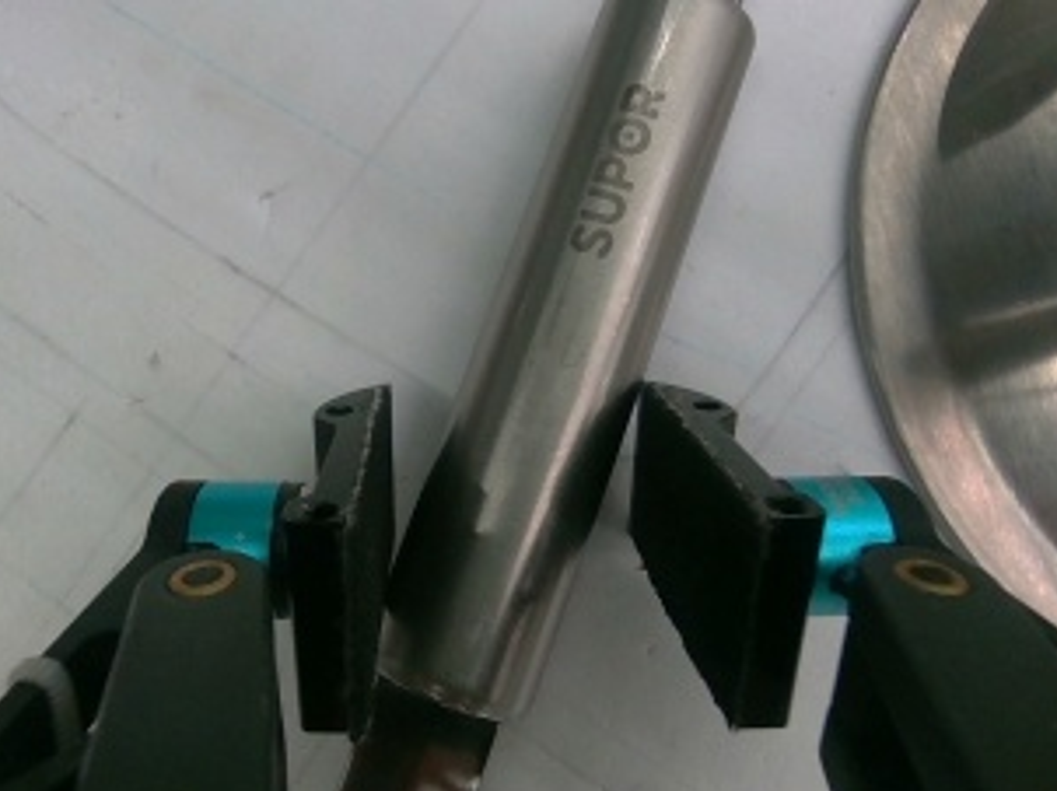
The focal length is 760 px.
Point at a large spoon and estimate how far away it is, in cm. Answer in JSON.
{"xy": [572, 351], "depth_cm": 9.6}
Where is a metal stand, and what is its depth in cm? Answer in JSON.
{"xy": [1044, 299], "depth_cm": 10.4}
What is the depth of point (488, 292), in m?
0.11
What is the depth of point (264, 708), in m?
0.05
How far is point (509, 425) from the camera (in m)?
0.10
